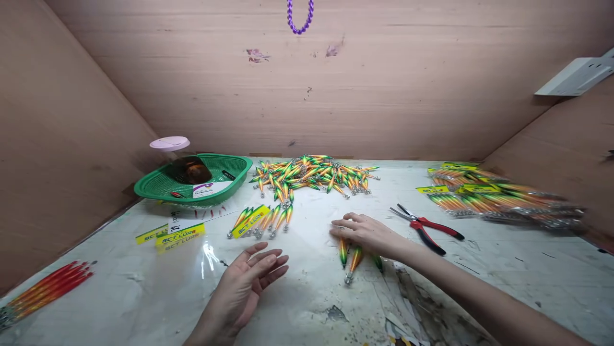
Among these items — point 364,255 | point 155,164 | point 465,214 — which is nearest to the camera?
point 364,255

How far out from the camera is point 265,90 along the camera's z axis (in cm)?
39.5

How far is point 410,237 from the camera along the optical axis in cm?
36.4

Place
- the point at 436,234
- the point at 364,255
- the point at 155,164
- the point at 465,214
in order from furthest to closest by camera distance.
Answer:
the point at 155,164 → the point at 465,214 → the point at 436,234 → the point at 364,255

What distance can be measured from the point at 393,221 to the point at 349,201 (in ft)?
0.418

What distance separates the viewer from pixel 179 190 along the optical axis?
0.494 meters

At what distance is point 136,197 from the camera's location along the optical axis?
0.464 metres

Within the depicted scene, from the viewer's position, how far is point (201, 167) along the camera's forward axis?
0.510 meters

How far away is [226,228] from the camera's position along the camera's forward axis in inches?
14.90

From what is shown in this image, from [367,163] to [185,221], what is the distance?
644 mm

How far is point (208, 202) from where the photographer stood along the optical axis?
401mm

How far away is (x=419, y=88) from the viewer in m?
0.382

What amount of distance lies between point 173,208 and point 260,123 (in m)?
0.425

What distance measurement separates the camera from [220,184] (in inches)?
19.24

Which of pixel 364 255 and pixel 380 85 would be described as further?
pixel 380 85

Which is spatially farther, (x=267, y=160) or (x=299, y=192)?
(x=267, y=160)

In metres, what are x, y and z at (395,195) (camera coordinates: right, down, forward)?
(0.304, 0.094, 0.492)

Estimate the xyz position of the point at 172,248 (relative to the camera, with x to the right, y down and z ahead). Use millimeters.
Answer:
(-290, 220, 335)

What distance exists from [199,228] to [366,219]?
40.0 centimetres

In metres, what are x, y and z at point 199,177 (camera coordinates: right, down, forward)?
(-0.360, 0.020, 0.528)

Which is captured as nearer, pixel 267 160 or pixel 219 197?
pixel 219 197

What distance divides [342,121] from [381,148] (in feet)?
0.656

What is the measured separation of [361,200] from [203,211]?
18.39 inches
